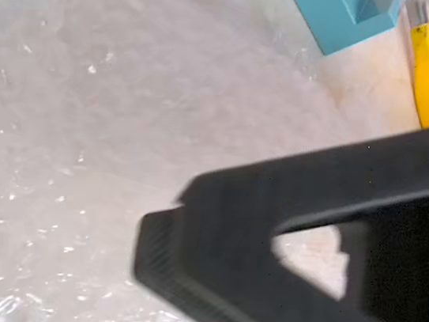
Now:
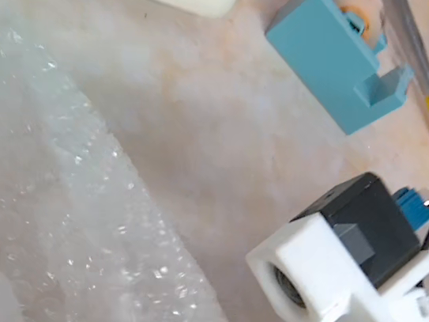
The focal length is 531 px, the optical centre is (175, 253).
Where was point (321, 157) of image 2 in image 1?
[290, 78]
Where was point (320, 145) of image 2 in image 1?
[292, 64]
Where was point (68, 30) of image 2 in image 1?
out of view
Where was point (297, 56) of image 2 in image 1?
out of view
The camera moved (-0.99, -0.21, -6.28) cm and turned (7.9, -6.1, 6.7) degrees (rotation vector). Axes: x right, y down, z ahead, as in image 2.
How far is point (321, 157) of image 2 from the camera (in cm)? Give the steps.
Same point in image 1: (290, 78)
Lens distortion: small, but non-square pixels can throw off triangulation
Depth by eye ≈ 43.7 cm
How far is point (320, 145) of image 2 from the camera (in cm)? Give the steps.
Same point in image 1: (292, 64)
Lens distortion: small, but non-square pixels can throw off triangulation
Depth by eye ≈ 44.0 cm
